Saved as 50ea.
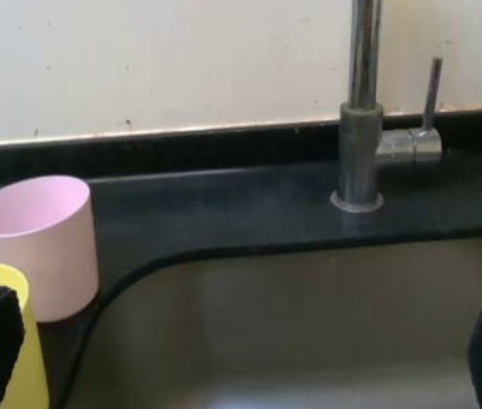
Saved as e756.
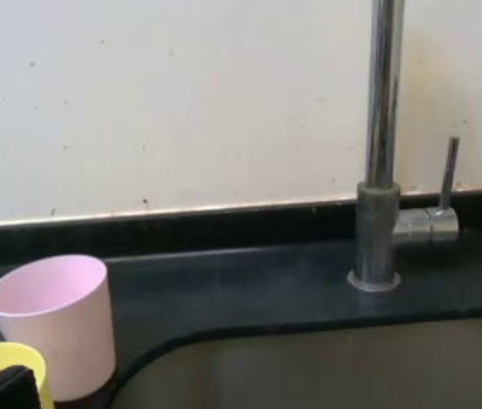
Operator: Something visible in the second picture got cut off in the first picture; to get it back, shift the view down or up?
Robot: up
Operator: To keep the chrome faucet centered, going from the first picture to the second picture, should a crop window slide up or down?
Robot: down
